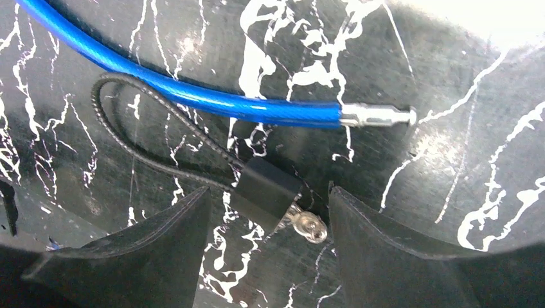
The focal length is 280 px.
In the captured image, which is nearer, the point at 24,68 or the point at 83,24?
the point at 83,24

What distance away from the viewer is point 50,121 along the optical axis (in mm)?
207

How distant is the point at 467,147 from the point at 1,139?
1.112 feet

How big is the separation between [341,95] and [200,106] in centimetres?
7.4

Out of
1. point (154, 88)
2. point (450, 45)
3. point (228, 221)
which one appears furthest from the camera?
point (228, 221)

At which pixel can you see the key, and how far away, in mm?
[310, 228], 164 mm

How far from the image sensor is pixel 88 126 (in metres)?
0.20

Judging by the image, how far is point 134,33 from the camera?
155mm

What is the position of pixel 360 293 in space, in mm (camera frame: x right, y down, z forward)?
(29, 45, 90)

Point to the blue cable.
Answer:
(193,94)

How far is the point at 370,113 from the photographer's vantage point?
0.411 feet

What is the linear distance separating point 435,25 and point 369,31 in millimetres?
25

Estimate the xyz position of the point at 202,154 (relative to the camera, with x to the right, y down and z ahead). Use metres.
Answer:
(-0.044, -0.002, 0.174)

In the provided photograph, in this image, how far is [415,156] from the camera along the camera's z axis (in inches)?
5.29

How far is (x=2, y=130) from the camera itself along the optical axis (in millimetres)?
230

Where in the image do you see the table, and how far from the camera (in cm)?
(450, 147), 12.8 cm

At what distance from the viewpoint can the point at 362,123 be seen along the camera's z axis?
5.06 inches

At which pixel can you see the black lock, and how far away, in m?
(263,187), 0.144 m

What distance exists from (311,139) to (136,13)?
0.12m

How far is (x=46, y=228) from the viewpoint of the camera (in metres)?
0.28

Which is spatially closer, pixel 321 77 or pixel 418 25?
pixel 418 25
